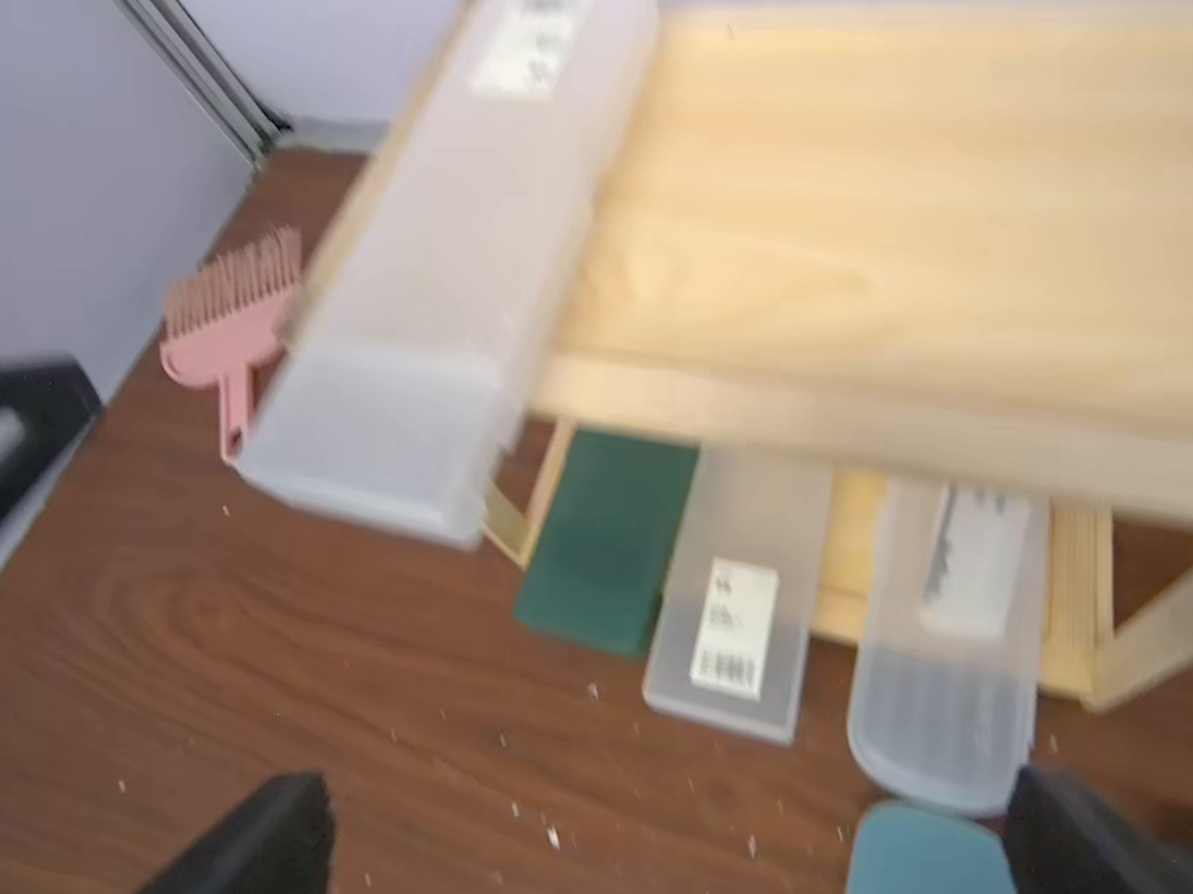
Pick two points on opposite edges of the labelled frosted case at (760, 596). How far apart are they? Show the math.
Actual size ≈ 7.5 cm
Opposite edges: (664, 581), (814, 605)
Apparent size = √((814 − 664)² + (605 − 581)²) = 152 px
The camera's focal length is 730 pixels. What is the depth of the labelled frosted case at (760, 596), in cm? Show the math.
Depth = focal length × actual size ÷ apparent size = 730 × 7.5 ÷ 152 = 36.0 cm
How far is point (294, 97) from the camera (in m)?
0.659
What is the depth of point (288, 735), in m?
0.434
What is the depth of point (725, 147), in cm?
26.6
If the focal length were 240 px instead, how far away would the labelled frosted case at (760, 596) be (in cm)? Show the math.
Depth = focal length × actual size ÷ apparent size = 240 × 7.5 ÷ 152 = 11.8 cm
